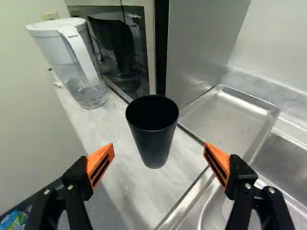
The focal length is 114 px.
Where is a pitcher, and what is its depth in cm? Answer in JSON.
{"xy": [72, 60], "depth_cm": 29.2}
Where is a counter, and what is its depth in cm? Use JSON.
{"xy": [112, 126], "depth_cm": 38.0}
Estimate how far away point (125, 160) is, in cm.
30.0
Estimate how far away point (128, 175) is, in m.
0.275
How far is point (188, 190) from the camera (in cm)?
25.1
